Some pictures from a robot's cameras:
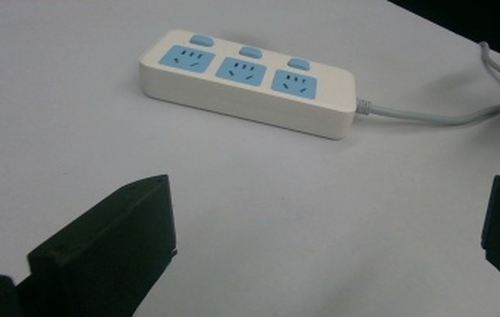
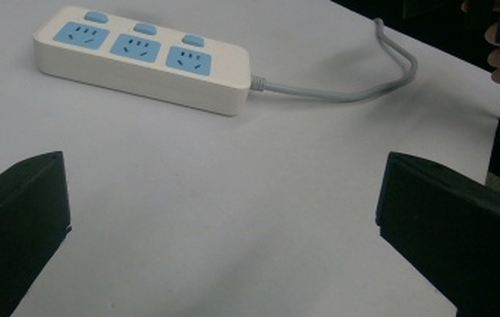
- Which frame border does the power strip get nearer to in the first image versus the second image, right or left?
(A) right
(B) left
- A
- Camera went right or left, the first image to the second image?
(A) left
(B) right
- B
